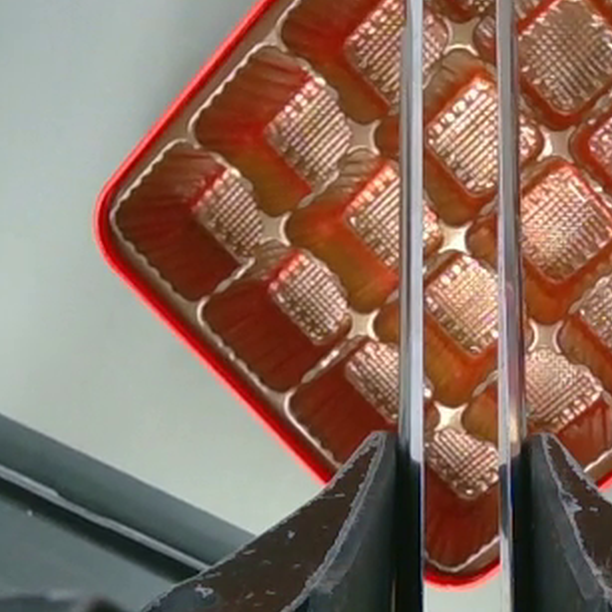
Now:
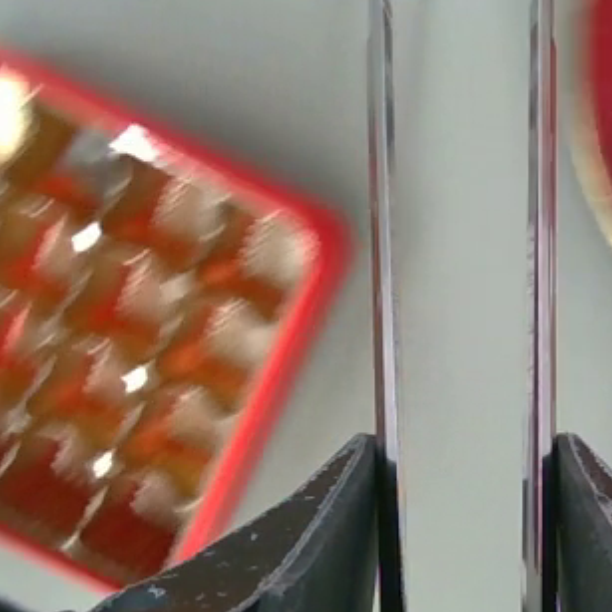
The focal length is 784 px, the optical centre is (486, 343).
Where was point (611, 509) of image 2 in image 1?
on the gripper
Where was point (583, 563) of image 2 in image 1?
on the gripper
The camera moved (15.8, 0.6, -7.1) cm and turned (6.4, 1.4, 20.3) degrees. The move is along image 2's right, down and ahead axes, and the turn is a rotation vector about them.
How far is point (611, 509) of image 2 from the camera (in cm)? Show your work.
Match in image 1: it moves with the camera, so can't triangulate
Depth ≈ 10.4 cm
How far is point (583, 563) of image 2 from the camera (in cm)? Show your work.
Match in image 1: it moves with the camera, so can't triangulate
Depth ≈ 10.3 cm
